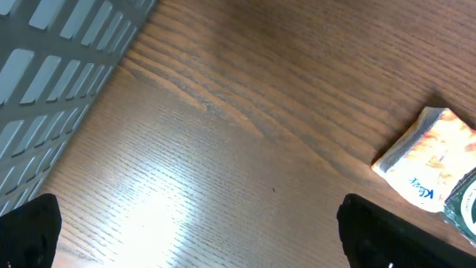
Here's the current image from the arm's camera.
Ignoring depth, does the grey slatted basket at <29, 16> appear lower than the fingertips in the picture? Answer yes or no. no
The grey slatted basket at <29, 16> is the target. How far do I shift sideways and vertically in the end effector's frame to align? 6.7 cm to the left, 5.5 cm up
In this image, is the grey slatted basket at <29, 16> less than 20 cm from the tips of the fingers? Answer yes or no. yes
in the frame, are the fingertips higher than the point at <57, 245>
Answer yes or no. yes
